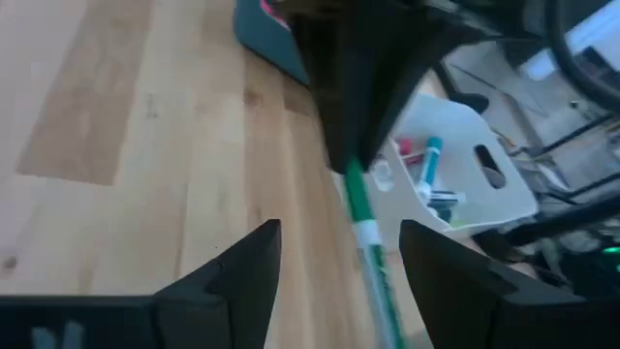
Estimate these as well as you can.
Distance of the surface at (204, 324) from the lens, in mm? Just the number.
49
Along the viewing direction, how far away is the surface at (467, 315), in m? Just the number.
0.068
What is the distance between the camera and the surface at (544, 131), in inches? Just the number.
125.4
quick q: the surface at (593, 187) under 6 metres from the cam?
Yes.
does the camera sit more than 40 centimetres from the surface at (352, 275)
No.
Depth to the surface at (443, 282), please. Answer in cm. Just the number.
7.7
